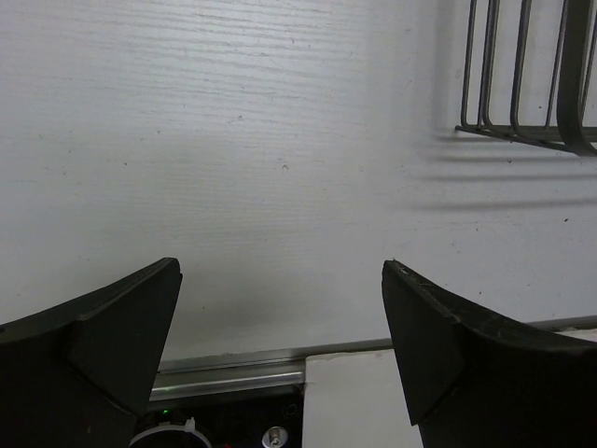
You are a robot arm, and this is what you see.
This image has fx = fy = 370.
the spot at pixel (382, 175) depth value (centimetres):
26
farther target (the spot at pixel (248, 420), the spot at pixel (270, 64)):
spot at pixel (248, 420)
the spot at pixel (558, 30) observed depth (centimetres):
27
the spot at pixel (23, 278) range from camera (centimetres):
22
real distance the spot at pixel (270, 64) to the spot at pixel (23, 278) (centimetres):
20
point-to-point distance the spot at pixel (49, 356)–the spot at pixel (558, 30) (centimetres):
37
true distance the spot at pixel (402, 111) to the spot at pixel (248, 420) (centimetres):
25
farther of the spot at pixel (49, 356) and the spot at pixel (402, 111):
spot at pixel (402, 111)
